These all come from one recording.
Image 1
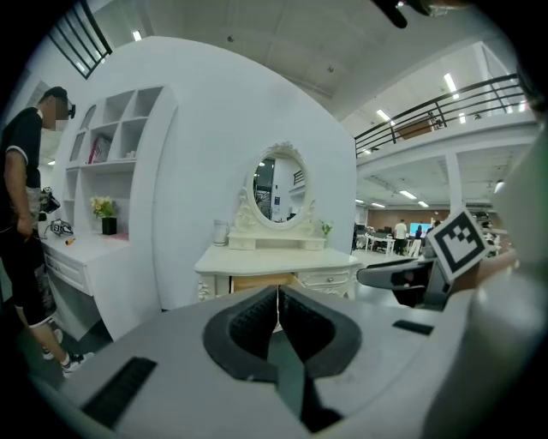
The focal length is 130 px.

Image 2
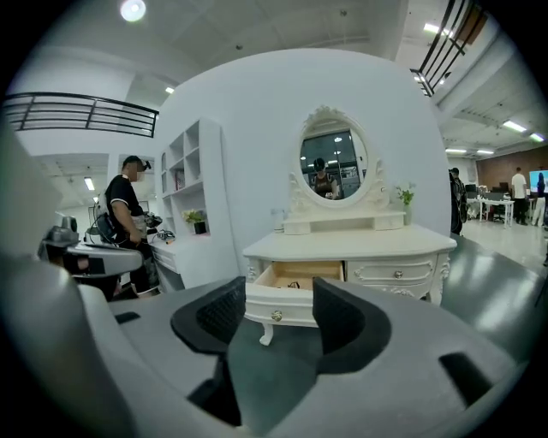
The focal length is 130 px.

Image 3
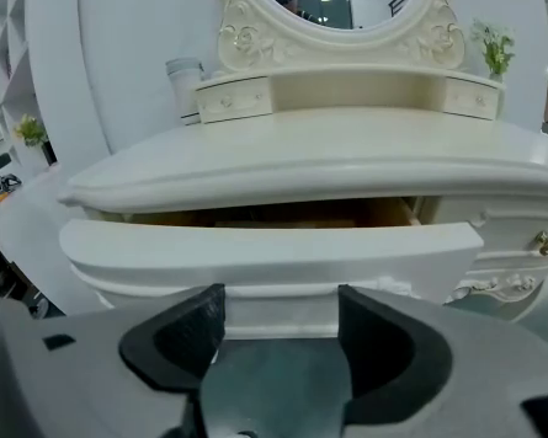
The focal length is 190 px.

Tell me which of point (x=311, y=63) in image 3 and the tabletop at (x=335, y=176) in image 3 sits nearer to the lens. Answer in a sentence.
The tabletop at (x=335, y=176) in image 3 is closest.
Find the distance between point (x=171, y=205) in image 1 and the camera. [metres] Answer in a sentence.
I'd say 0.805 metres.
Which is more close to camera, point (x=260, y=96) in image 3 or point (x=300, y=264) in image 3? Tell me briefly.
Point (x=300, y=264) in image 3, it seems.
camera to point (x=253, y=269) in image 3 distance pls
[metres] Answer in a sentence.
That's 0.102 metres.
